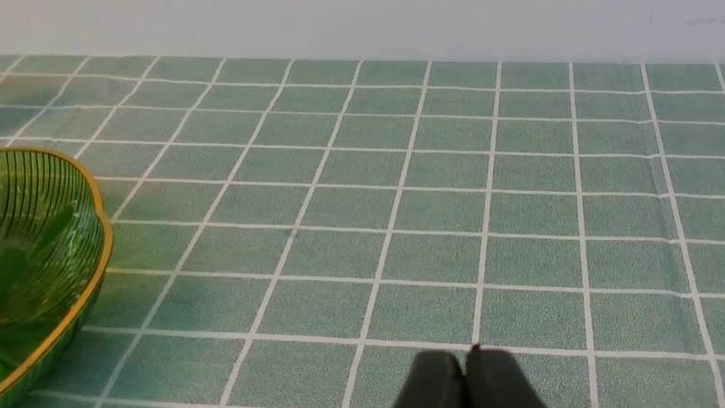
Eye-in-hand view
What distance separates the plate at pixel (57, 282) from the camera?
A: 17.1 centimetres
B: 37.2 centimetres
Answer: B: 37.2 centimetres
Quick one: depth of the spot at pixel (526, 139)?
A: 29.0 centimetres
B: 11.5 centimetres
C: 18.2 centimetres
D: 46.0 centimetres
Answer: D: 46.0 centimetres
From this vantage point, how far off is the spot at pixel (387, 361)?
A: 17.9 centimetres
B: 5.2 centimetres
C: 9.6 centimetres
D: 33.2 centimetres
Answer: D: 33.2 centimetres
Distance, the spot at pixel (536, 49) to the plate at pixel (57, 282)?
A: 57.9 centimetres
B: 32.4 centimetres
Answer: B: 32.4 centimetres
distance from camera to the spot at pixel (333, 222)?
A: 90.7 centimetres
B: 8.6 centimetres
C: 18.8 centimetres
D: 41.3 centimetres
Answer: D: 41.3 centimetres
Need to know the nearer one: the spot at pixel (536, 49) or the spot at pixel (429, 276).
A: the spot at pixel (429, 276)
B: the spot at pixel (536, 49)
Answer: A: the spot at pixel (429, 276)
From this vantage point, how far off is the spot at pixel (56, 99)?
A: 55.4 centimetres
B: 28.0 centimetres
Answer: A: 55.4 centimetres
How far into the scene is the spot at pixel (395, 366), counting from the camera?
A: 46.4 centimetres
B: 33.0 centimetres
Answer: B: 33.0 centimetres
